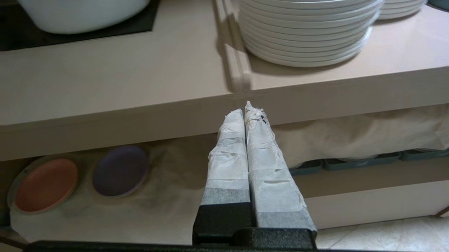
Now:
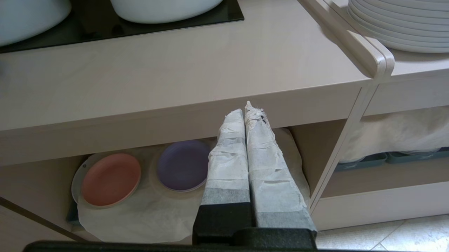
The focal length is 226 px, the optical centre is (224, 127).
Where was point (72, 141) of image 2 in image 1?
out of view
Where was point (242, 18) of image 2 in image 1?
[149, 29]
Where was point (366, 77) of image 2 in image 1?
[227, 92]
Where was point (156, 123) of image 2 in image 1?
[27, 136]
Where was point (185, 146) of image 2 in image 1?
[124, 152]
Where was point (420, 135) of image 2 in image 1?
[344, 143]
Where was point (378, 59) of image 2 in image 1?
[235, 75]
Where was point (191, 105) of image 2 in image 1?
[54, 120]
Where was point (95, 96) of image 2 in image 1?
out of view
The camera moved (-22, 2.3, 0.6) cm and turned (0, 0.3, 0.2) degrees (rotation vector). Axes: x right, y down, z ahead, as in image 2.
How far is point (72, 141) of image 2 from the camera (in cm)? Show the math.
In image 1: out of view, so can't triangulate
Depth ≈ 37.5 cm
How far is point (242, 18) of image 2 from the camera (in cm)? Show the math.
In image 1: (149, 29)
Lens distortion: small
With the camera's turn undone = (149, 29) rotated by (0, -0.3, -0.2) degrees = (147, 29)
Parallax in x = 147 - 242 = -95 px
Pixels from centre = 147 - 224 = -77 px
Depth = (focal length * move right - pixels from centre * move ahead) / parallax = (226 * (-22) - (-77) * 0.6) / (-95) = (-4972 - (-46.2)) / (-95) = -4925.8 / (-95) = 51.9 cm
